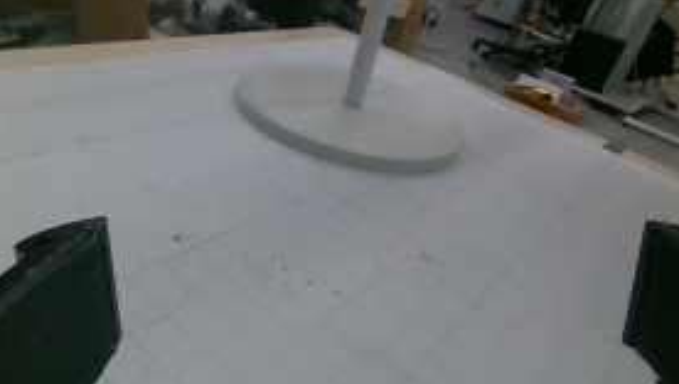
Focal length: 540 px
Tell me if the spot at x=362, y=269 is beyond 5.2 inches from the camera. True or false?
True.

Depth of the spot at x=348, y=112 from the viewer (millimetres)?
About 473 millimetres.

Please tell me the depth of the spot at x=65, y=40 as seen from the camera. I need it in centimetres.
About 211.2 centimetres.

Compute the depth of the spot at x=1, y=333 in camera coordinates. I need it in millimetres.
About 57 millimetres.

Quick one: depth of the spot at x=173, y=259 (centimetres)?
About 26.5 centimetres.

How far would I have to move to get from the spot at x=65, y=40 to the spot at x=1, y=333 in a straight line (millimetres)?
About 2396 millimetres.

